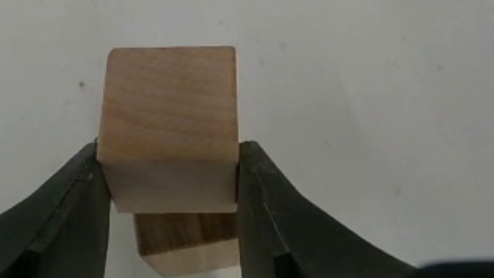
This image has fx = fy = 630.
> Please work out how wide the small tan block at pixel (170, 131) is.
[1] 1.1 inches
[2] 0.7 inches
[1]
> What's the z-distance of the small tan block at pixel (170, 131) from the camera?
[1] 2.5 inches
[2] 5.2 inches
[2]
